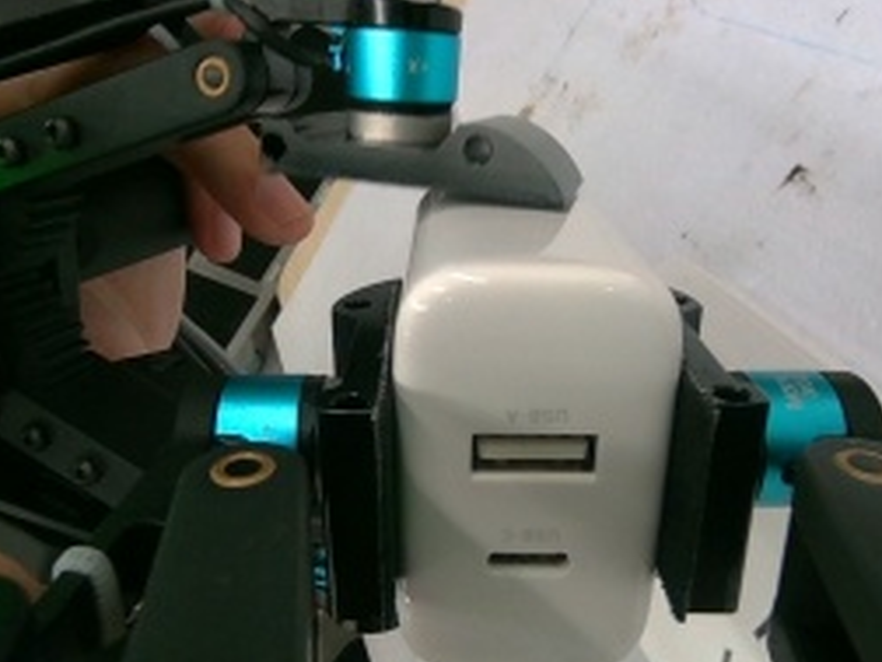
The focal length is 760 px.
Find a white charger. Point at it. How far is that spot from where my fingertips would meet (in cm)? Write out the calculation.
Where the fingertips would meet: at (489, 355), depth ≈ 11.2 cm
White charger: at (537, 323), depth ≈ 7.9 cm
Ahead = object depth - fingertip depth = 7.9 - 11.2 = -3.3 cm
Right of the fingertips ≈ 0.2 cm
Down from the fingertips ≈ -0.6 cm
Straight-line distance = √(ahead² + right² + down²) = √((-3.3)² + 0.2² + (-0.6)²) = 3.4 cm
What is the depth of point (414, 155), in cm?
10.2
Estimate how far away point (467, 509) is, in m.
0.086
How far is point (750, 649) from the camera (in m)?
0.174
